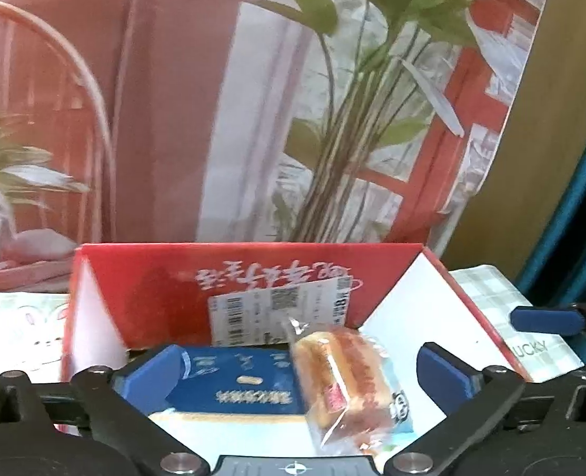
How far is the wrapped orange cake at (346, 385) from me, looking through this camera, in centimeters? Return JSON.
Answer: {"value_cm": 26.3}
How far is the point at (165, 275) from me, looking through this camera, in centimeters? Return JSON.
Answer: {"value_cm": 28.3}
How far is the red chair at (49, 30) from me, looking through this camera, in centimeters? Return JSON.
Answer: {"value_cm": 27.9}
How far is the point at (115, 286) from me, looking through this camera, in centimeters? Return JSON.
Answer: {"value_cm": 27.3}
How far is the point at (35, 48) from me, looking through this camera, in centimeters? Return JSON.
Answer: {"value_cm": 28.3}
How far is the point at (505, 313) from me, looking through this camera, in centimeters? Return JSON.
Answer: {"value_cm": 50.1}
